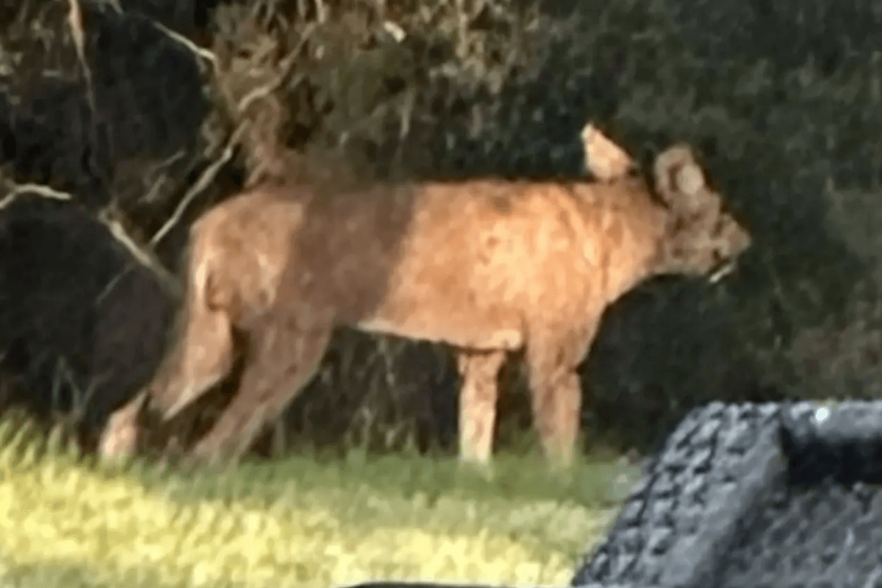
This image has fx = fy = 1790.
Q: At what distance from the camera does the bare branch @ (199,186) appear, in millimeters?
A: 4077 mm.
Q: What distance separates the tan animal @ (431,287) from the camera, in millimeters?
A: 4141 mm.
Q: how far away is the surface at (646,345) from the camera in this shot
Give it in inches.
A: 163 in.
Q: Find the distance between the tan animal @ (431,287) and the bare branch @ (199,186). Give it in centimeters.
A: 58 cm.
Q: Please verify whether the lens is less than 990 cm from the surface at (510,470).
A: Yep.
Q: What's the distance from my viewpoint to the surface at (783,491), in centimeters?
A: 339 cm.
